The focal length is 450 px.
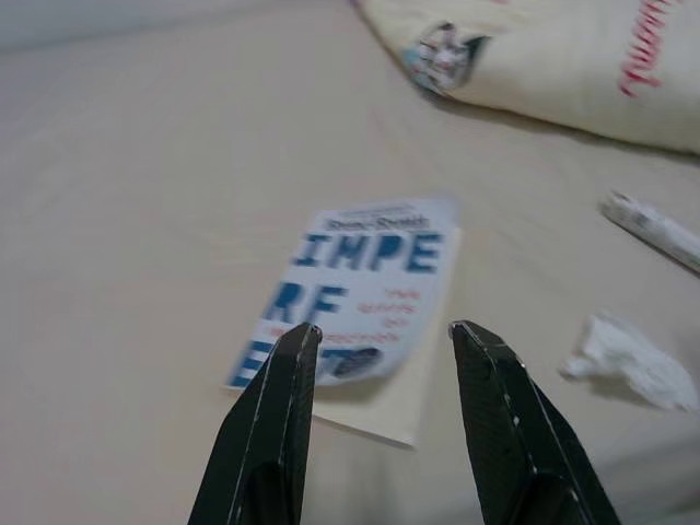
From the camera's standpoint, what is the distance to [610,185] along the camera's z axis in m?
0.436

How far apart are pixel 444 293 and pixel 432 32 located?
38.5 centimetres

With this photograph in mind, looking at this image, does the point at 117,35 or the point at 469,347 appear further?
the point at 117,35

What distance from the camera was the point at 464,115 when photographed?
53.7 cm

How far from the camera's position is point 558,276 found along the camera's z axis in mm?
371

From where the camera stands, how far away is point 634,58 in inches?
16.92

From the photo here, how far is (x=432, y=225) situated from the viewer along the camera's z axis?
1.218ft

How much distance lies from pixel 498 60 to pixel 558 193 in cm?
16.2

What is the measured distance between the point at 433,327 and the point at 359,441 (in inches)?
3.82

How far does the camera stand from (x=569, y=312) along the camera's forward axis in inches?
13.67

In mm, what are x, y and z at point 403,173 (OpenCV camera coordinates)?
(55, -94, 476)

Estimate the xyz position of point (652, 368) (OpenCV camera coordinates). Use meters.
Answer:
(0.208, 0.074, 0.304)

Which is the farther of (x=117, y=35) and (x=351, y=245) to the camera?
(x=117, y=35)

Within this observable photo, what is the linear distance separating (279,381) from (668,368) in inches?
12.88

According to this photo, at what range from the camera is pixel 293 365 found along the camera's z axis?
0.085m

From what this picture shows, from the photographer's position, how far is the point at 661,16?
0.440 metres

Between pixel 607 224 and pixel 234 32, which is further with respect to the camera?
pixel 234 32

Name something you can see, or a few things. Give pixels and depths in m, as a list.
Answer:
- cover (361, 284): 0.357 m
